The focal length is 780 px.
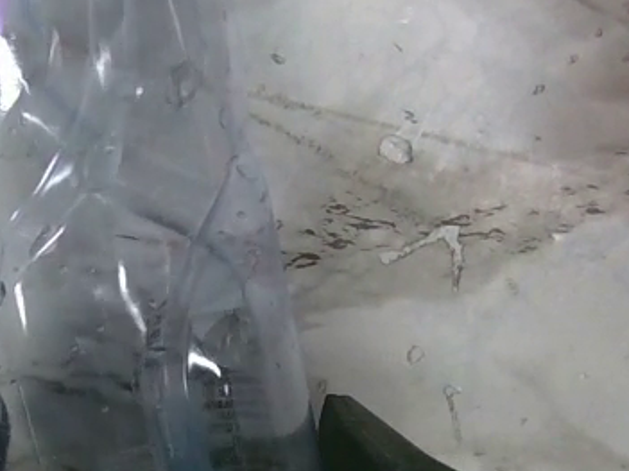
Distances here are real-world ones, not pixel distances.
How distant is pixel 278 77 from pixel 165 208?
4.6 centimetres

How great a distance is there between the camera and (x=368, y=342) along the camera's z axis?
0.507 feet

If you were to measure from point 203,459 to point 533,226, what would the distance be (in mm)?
77

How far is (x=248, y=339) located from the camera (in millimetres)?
123

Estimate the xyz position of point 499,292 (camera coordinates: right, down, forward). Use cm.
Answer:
(3.5, 1.1, 15.6)

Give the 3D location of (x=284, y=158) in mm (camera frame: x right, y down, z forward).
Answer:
(-6, -14, 150)

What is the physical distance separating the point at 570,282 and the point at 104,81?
3.79 inches

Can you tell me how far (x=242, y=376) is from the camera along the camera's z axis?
122mm

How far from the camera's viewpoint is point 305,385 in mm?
144

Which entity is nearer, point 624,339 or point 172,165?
point 172,165

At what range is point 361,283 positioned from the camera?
0.154 metres

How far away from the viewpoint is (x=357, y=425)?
0.411 ft

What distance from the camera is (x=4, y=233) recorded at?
0.105 meters

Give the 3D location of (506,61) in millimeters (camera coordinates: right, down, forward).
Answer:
(34, -31, 152)

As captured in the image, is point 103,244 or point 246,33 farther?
point 246,33

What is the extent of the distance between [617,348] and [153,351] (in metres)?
0.093

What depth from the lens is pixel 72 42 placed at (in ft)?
0.344

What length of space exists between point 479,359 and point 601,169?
0.042m

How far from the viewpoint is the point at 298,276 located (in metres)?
0.152
